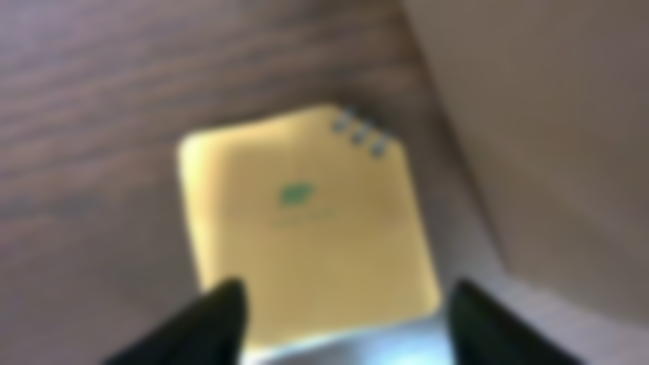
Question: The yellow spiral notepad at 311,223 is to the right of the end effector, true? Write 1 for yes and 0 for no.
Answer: 0

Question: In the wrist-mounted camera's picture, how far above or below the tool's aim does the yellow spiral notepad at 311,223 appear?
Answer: In the gripper frame, the vertical correction needed to align with the yellow spiral notepad at 311,223 is 3 mm up.

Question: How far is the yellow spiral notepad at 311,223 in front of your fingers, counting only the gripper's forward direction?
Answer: The approach depth from the fingertips to the yellow spiral notepad at 311,223 is about 32 mm.

